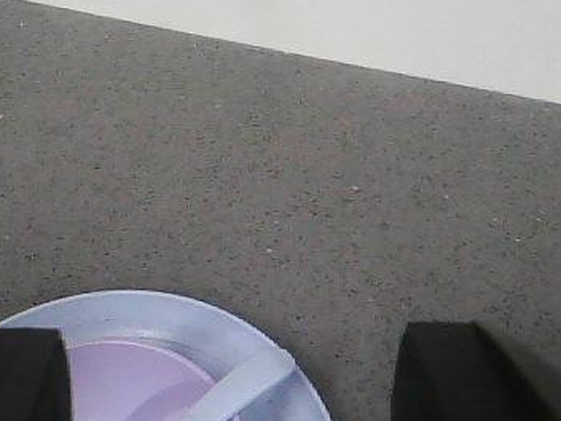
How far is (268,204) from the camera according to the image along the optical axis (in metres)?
0.532

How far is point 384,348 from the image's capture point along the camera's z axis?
0.454 meters

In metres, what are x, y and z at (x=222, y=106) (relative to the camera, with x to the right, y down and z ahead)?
(-0.045, -0.081, 0.607)

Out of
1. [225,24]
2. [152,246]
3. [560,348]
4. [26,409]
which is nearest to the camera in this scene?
[26,409]

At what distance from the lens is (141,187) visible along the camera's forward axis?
0.541 m

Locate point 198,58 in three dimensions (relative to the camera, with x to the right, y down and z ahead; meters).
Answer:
(-0.069, -0.128, 0.652)

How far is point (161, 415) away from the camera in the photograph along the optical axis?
0.388 m

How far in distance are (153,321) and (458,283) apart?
0.610ft

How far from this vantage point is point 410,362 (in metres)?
0.112

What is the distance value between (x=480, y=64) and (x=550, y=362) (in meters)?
0.256

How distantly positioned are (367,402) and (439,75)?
0.304 m

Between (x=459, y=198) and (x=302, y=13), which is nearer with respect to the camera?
(x=459, y=198)

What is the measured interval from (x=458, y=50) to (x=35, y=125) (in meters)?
0.328

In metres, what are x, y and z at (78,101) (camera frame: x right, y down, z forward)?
(-0.158, -0.086, 0.608)

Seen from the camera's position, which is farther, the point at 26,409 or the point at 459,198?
the point at 459,198

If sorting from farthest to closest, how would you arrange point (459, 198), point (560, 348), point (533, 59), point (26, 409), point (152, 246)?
1. point (533, 59)
2. point (459, 198)
3. point (152, 246)
4. point (560, 348)
5. point (26, 409)

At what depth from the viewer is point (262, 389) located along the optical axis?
1.152 feet

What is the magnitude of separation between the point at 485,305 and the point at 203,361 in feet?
0.563

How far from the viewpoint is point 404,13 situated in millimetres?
606

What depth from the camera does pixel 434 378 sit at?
104mm

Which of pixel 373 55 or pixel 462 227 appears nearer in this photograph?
pixel 462 227

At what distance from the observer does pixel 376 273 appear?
0.492 metres

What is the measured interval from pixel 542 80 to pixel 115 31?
35.4 cm
